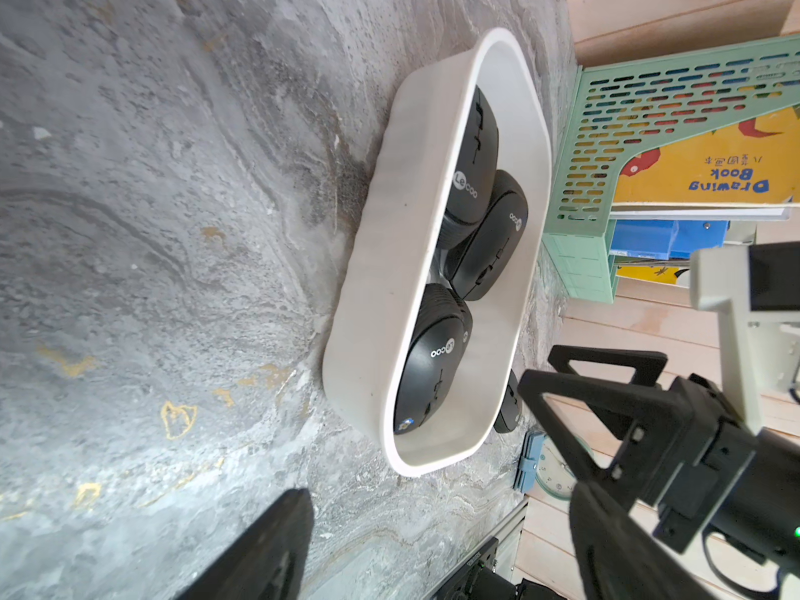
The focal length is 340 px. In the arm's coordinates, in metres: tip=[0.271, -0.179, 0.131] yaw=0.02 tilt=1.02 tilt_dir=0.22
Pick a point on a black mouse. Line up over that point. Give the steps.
Black mouse: pixel (471, 188)
Spot straight below the gripper: (226, 382)
Gap right in the image: about 0.117 m
Gap up in the image: about 0.081 m
Image right, in the arm's axes = (cos(yaw), sin(yaw)) = (cos(0.02), sin(0.02)) = (1.000, 0.020)
Image up, in the arm's axes = (-sin(yaw), cos(yaw)) = (-0.020, 1.000)
Move = gap right * image right + gap up * image up = 0.117 * (1.000, 0.020) + 0.081 * (-0.020, 1.000) = (0.115, 0.083) m
New position = tip + move = (0.271, -0.179) + (0.115, 0.083) = (0.386, -0.096) m
Distance to move = sqrt(0.115^2 + 0.083^2) = 0.142 m
Lined up already (within 0.02 m)? 0.142 >= 0.02, so no
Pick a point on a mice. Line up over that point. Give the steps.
Mice: pixel (444, 319)
Spot straight below the gripper: (226, 382)
Gap right in the image: about 0.093 m
Gap up in the image: about 0.013 m
Image right, in the arm's axes = (cos(yaw), sin(yaw)) = (cos(0.02), sin(0.02)) = (1.000, 0.020)
Image up, in the arm's axes = (-sin(yaw), cos(yaw)) = (-0.020, 1.000)
Move = gap right * image right + gap up * image up = 0.093 * (1.000, 0.020) + 0.013 * (-0.020, 1.000) = (0.093, 0.015) m
New position = tip + move = (0.271, -0.179) + (0.093, 0.015) = (0.364, -0.164) m
Distance to move = sqrt(0.093^2 + 0.015^2) = 0.094 m
Lined up already (within 0.02 m)? 0.094 >= 0.02, so no
